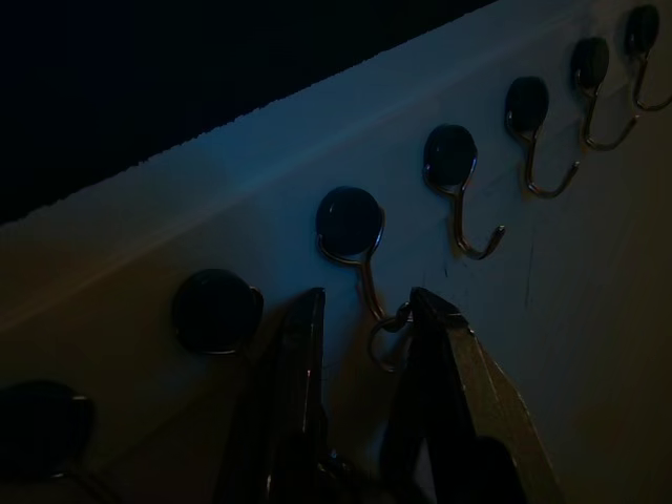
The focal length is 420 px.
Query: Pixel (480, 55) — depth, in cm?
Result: around 12.9 centimetres
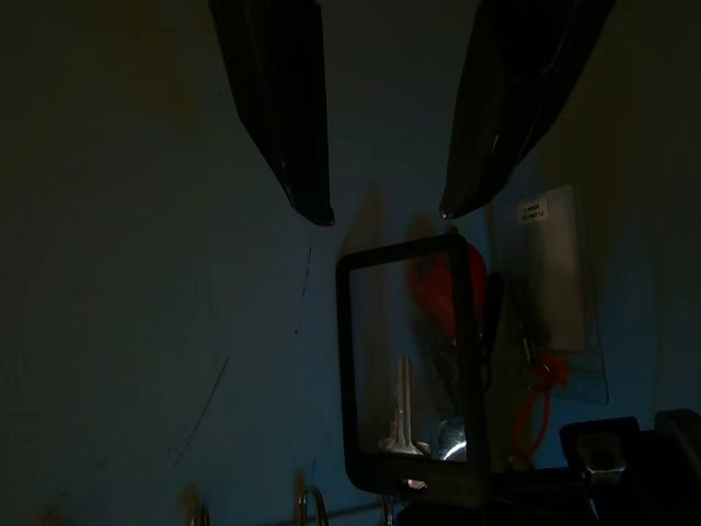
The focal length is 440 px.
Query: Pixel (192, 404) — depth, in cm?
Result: around 17.1 centimetres
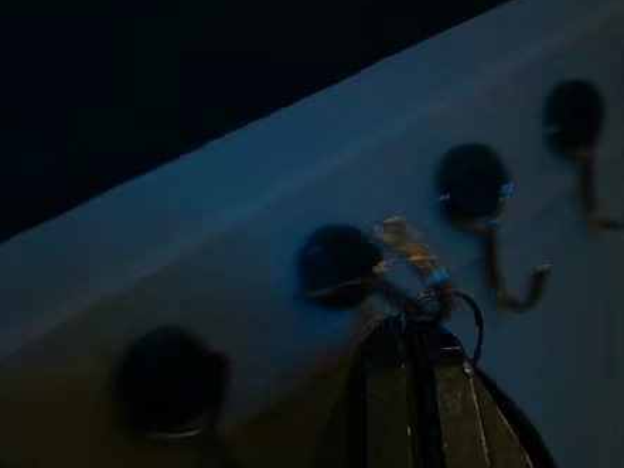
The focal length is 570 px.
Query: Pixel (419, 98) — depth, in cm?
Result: around 13.3 centimetres
